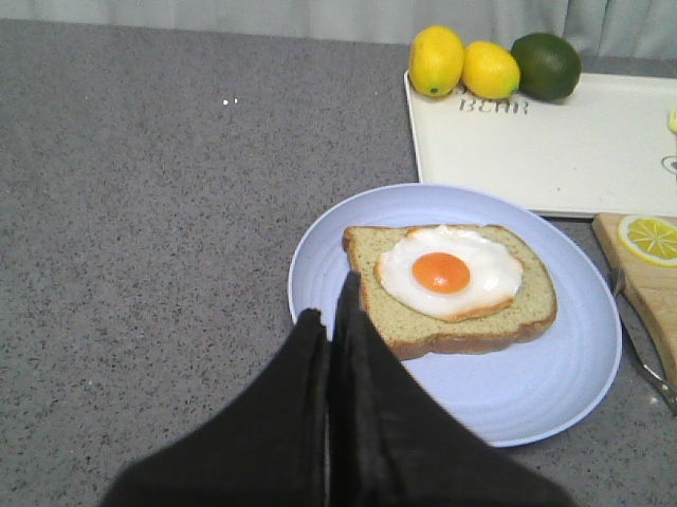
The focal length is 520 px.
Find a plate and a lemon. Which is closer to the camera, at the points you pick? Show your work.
Plate: pixel (523, 393), depth ~ 34.0 cm
Lemon: pixel (436, 57), depth ~ 57.0 cm
Compare the depths: 34.0 < 57.0
Closer: plate
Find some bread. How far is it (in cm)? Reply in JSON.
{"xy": [413, 333], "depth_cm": 34.1}
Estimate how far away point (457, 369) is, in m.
0.35
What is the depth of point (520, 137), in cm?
55.4
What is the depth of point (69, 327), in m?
0.36
